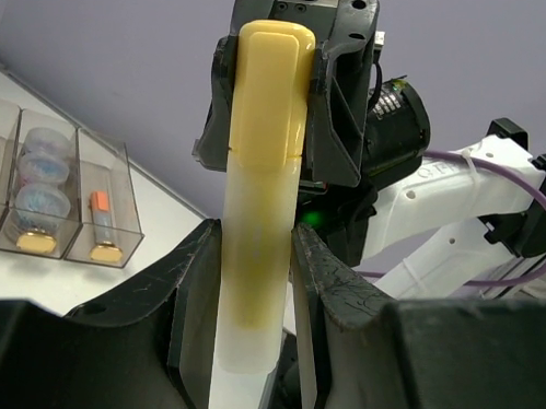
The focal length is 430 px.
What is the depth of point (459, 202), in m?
0.37
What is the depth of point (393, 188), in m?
0.35
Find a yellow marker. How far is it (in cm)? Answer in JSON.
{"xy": [276, 49], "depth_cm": 12.4}
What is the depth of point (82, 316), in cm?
6.9
